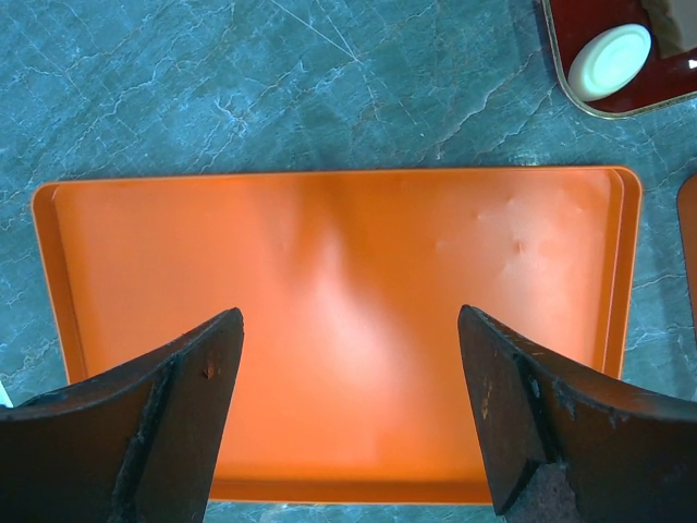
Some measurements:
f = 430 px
The gripper's remaining advance to be level with the chocolate is 122 mm.
For alignment with the chocolate, the direction of travel is right.
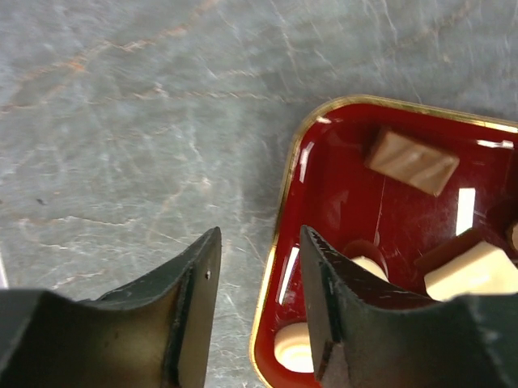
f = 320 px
The gripper's remaining advance to be level with the chocolate located at (423, 166) is 16 mm.
For alignment with the chocolate located at (423, 166), the direction of travel is right.
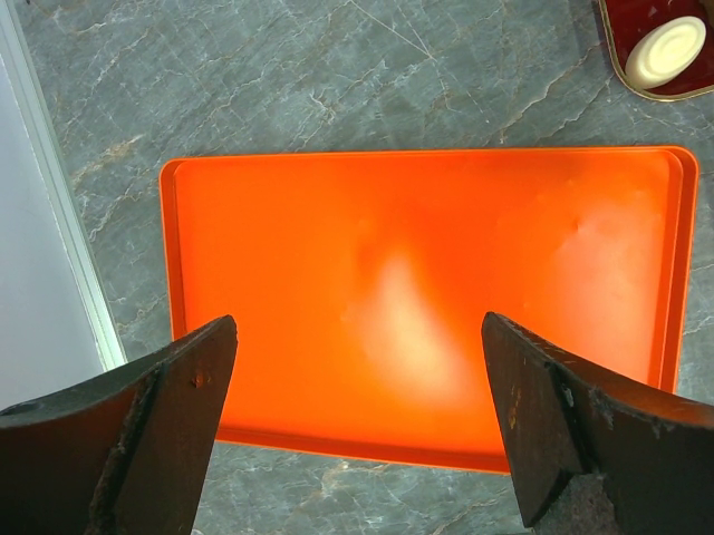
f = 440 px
The gripper's remaining advance to be level with the orange tray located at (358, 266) is 104 mm.
